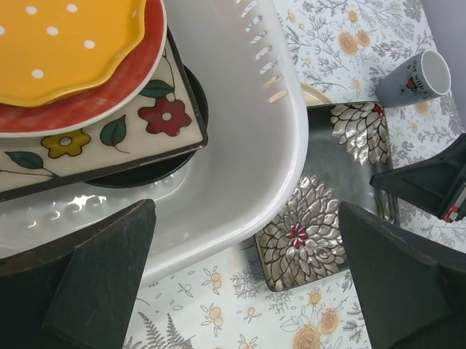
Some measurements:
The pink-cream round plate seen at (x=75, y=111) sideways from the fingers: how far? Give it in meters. left by 0.127 meters
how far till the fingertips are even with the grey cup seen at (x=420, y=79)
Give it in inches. 11.2 inches
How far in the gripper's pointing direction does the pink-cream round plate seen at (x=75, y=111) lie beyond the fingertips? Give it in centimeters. 9.6 centimeters
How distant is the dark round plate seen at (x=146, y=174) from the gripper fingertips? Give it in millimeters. 141 millimeters
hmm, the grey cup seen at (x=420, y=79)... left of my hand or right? right
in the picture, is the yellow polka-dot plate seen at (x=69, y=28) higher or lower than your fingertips higher
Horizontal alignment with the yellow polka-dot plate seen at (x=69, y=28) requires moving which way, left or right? left
